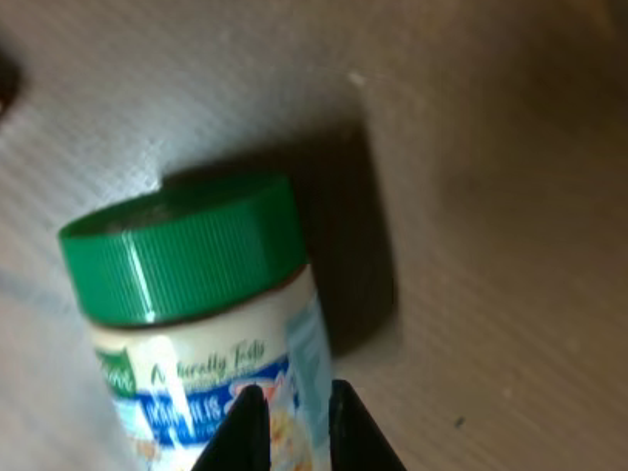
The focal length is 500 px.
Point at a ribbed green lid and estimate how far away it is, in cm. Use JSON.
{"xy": [175, 254], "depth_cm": 12.6}
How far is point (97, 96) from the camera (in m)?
0.172
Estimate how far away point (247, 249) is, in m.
0.132
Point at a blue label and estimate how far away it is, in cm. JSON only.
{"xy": [181, 423], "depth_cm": 13.5}
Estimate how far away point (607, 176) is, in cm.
15.4
